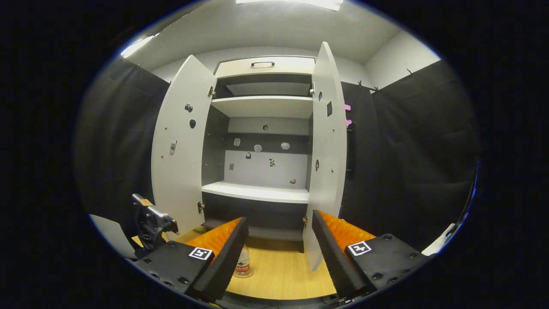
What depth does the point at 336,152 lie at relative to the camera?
26.9cm

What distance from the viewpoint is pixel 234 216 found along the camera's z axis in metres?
0.687

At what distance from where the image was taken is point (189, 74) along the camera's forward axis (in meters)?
0.330

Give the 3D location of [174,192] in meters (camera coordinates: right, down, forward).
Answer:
(-0.325, 0.129, 0.342)

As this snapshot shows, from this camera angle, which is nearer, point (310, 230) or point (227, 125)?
point (310, 230)

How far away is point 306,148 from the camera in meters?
0.843

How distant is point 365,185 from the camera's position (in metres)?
0.895

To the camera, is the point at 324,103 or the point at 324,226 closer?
the point at 324,226

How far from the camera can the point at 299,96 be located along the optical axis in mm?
811

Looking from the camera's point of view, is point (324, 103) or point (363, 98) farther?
point (363, 98)

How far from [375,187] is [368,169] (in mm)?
191

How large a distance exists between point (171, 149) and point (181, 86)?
0.245m

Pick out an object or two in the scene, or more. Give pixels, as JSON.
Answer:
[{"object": "bottle", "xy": [242, 262]}]

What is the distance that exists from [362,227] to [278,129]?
1171 mm

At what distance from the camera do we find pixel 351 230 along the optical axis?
0.282 feet

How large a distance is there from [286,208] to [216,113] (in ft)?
2.499

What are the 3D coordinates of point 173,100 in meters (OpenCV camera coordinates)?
(-0.311, -0.202, 0.299)

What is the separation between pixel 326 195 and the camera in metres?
0.307
